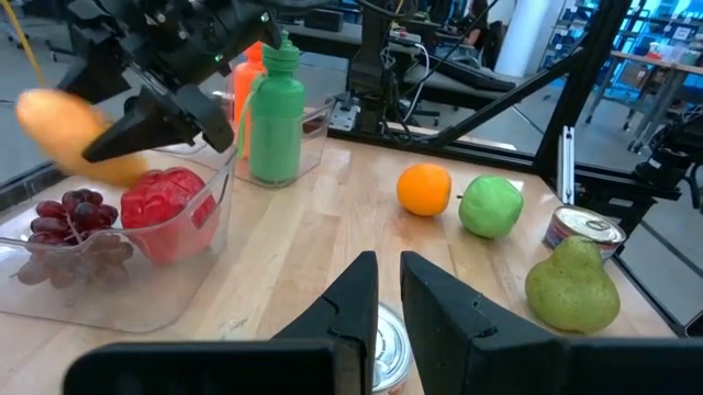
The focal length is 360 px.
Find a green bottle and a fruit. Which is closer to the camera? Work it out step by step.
Green bottle: pixel (275, 110), depth ~ 45.4 cm
Fruit: pixel (66, 131), depth ~ 27.2 cm
Depths: 27.2 < 45.4
Closer: fruit
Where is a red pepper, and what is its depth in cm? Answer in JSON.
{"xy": [165, 209], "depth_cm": 29.9}
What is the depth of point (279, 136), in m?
0.473
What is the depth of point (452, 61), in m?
1.174
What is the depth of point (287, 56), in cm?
44.3
